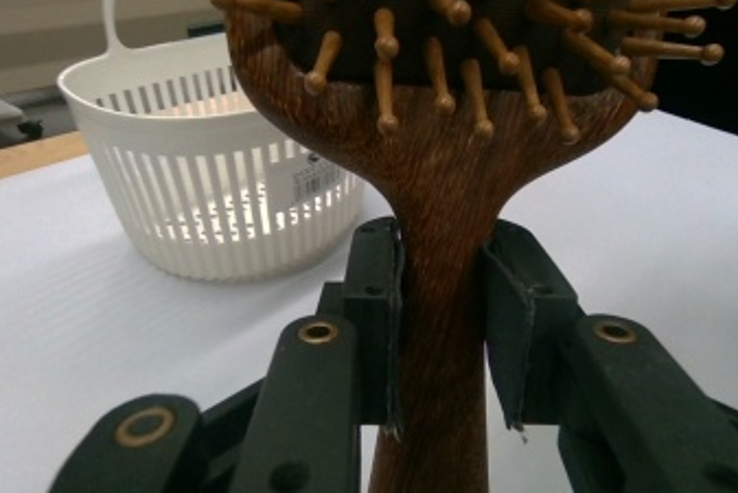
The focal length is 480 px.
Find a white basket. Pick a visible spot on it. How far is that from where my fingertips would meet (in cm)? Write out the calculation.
Where the fingertips would meet: pixel (431, 261), depth ≈ 11.4 cm
White basket: pixel (237, 207), depth ≈ 23.1 cm
Ahead = object depth − fingertip depth = 23.1 − 11.4 = 11.7 cm
Right of the fingertips ≈ -8.4 cm
Down from the fingertips ≈ -1.9 cm
Total distance = √(ahead² + right² + down²) = √(11.7² + (-8.4)² + (-1.9)²) = 14.5 cm
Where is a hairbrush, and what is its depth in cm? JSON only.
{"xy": [450, 75], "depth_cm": 8.1}
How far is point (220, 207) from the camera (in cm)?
22.8
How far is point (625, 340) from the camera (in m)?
0.068
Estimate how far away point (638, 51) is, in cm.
8.1
